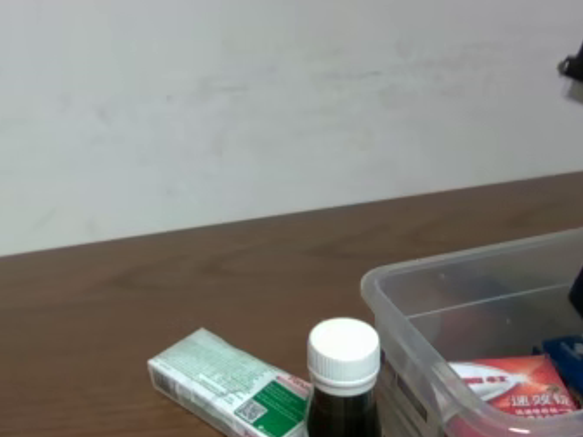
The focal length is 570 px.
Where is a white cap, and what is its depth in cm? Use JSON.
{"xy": [344, 342], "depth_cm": 22.9}
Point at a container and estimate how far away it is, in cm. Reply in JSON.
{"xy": [471, 304], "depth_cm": 33.0}
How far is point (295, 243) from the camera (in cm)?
56.8
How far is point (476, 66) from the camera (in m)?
0.580
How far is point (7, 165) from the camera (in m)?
0.565
